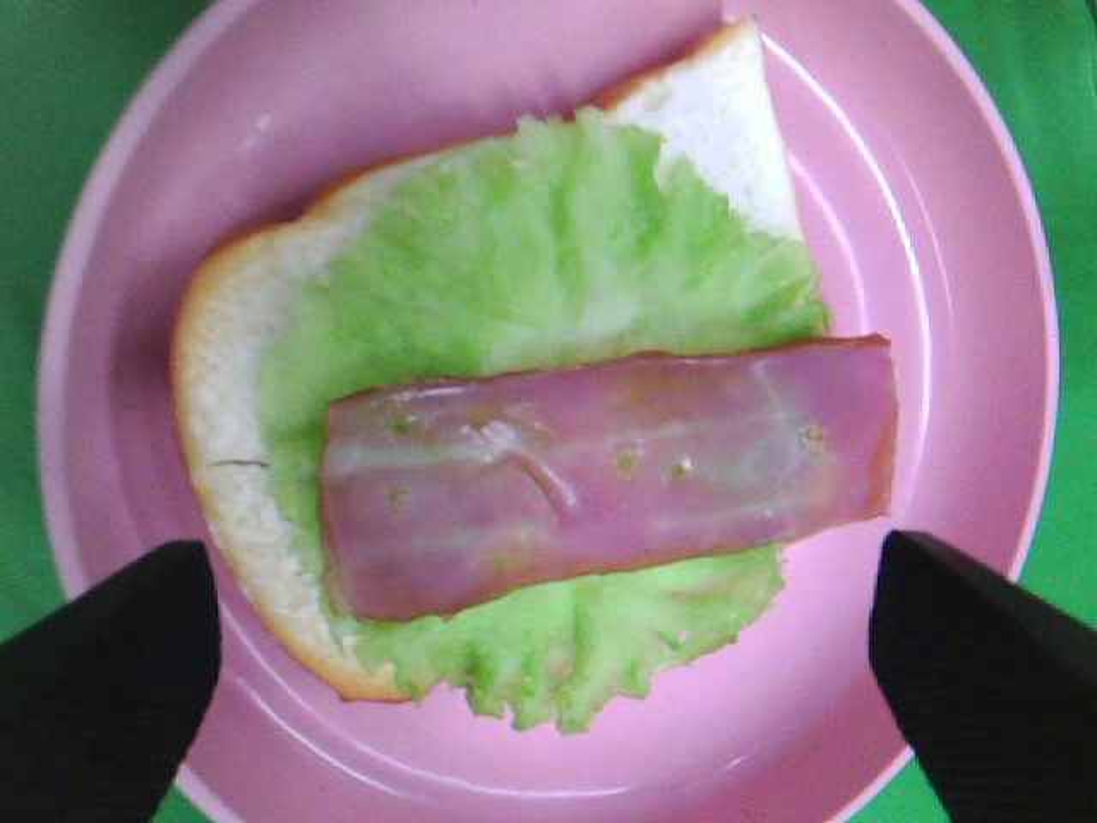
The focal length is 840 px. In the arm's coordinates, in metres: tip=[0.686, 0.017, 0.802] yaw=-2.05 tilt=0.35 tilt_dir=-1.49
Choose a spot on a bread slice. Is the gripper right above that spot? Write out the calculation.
Bread slice: pixel (707, 102)
Going straight down, the gripper lands at: (484, 515)
Offset right in the picture ~ 0.049 m
Offset up in the picture ~ 0.076 m
Picture right, in the arm's axes = (cos(yaw), sin(yaw)) = (cos(-2.05), sin(-2.05)) = (-0.461, -0.887)
Picture up, in the arm's axes = (-sin(yaw), cos(yaw)) = (0.887, -0.461)
Move = offset right * picture right + offset up * picture up = 0.049 * (-0.461, -0.887) + 0.076 * (0.887, -0.461) = (0.045, -0.078) m
New position = tip + move = (0.686, 0.017) + (0.045, -0.078) = (0.731, -0.061) m
Length of the move = sqrt(0.045**2 + (-0.078)**2) = 0.090 m
Lined up (within 0.02 m)? 0.090 >= 0.02, so no
